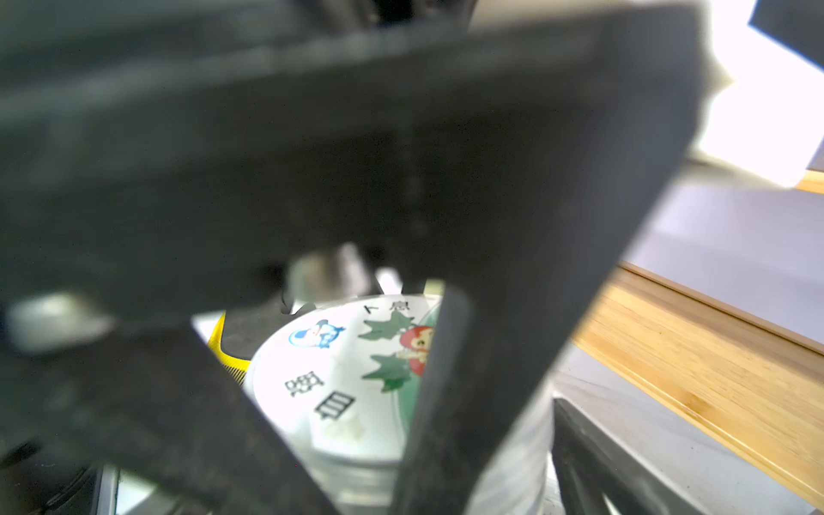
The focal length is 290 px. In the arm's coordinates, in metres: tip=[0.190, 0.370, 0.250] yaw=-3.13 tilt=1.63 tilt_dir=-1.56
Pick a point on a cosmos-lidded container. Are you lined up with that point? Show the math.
Cosmos-lidded container: pixel (356, 428)
Going straight down, the gripper lands at: (409, 416)
Offset right in the image ≈ -0.015 m
Offset up in the image ≈ -0.021 m
Image right, in the arm's axes = (cos(yaw), sin(yaw)) = (cos(-3.13), sin(-3.13)) = (-1.000, -0.012)
Image up, in the arm's axes = (-sin(yaw), cos(yaw)) = (0.012, -1.000)
Move = offset right × image right + offset up × image up = -0.015 × (-1.000, -0.012) + (-0.021) × (0.012, -1.000) = (0.015, 0.021) m
Target = tip + move = (0.190, 0.370) + (0.015, 0.021) = (0.205, 0.391) m
Distance to move = √(0.015² + 0.021²) = 0.026 m
Lined up (within 0.02 m)? 0.026 ≥ 0.02, so no
